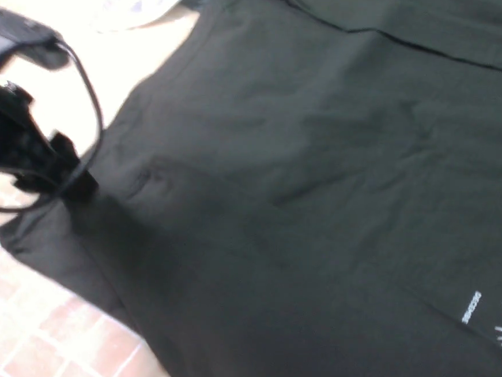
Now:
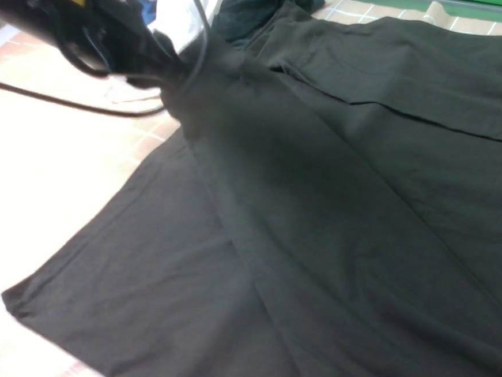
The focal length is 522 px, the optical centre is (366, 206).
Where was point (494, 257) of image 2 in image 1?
[495, 192]
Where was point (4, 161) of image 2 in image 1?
out of view
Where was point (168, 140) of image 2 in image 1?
[159, 69]
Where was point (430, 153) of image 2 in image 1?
[431, 84]
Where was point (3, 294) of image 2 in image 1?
out of view
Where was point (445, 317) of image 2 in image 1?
[445, 252]
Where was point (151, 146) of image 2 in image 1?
[139, 78]
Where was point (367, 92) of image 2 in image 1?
[365, 18]
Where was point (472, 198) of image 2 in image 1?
[474, 132]
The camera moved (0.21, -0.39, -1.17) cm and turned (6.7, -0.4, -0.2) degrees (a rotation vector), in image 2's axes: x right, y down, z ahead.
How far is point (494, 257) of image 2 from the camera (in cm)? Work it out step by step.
Same point in image 1: (495, 192)
Lens distortion: small
Corrected for the turn = (495, 192) rotated by (-6.7, 0.4, 0.2) degrees = (499, 254)
Shift in x = 499 - 494 = 5 px, too small to triangulate
Estimated depth ≈ 43.5 cm
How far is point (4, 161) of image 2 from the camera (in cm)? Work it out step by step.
Same point in image 1: out of view, so can't triangulate
Estimated depth ≈ 65.1 cm
